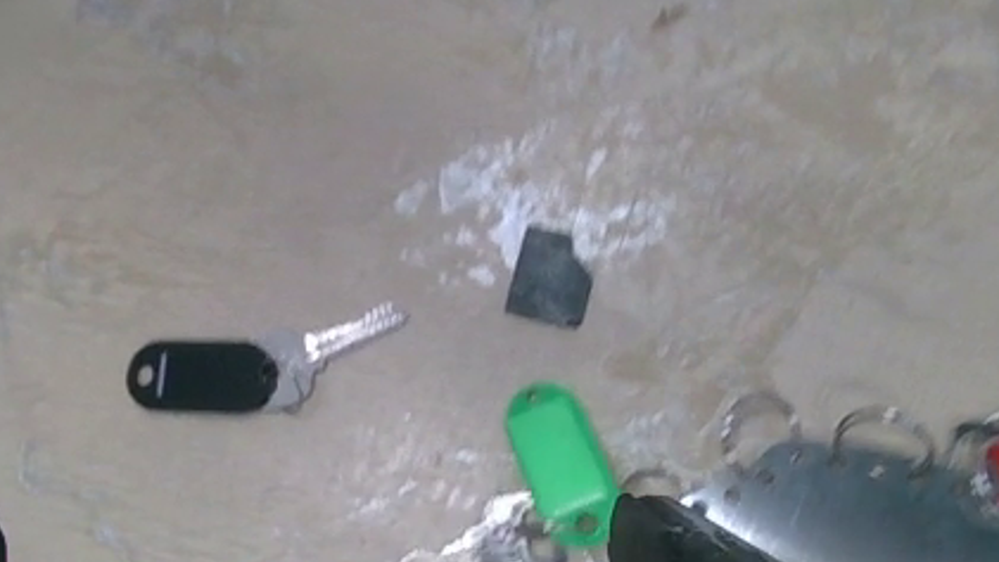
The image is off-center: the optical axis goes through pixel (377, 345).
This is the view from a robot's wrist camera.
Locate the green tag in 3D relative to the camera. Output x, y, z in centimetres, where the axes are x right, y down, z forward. (4.9, 2.9, 27.7)
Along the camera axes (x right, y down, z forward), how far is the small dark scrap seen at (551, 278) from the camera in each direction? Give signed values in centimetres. (5.0, -1.9, 29.3)
